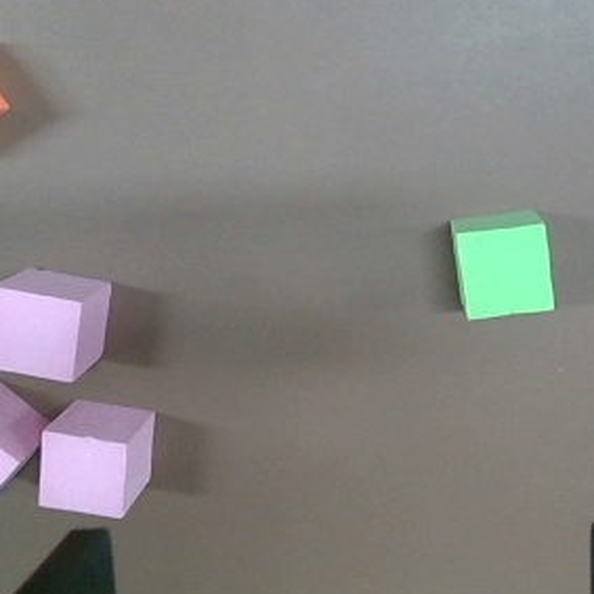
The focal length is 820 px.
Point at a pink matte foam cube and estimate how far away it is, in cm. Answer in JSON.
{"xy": [97, 446], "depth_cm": 57.2}
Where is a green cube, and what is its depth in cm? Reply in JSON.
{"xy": [502, 259], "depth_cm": 53.6}
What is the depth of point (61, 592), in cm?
12.6
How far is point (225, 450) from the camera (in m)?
0.63
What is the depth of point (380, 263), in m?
0.60
